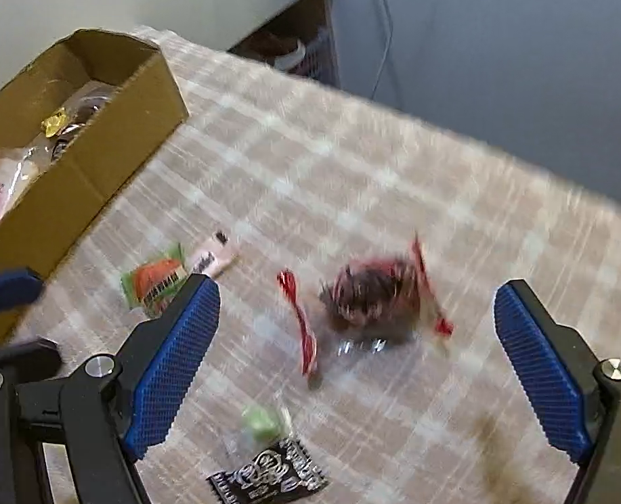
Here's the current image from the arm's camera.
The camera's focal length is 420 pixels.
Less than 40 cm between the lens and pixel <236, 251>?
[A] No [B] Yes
[B] Yes
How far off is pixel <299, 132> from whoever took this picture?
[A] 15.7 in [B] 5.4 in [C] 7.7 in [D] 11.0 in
[D] 11.0 in
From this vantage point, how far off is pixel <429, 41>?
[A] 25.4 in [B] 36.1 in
[A] 25.4 in
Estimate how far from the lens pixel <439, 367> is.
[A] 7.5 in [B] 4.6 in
[A] 7.5 in
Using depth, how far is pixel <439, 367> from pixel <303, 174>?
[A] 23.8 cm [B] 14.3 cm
[B] 14.3 cm
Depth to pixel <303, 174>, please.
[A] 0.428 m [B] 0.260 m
[B] 0.260 m
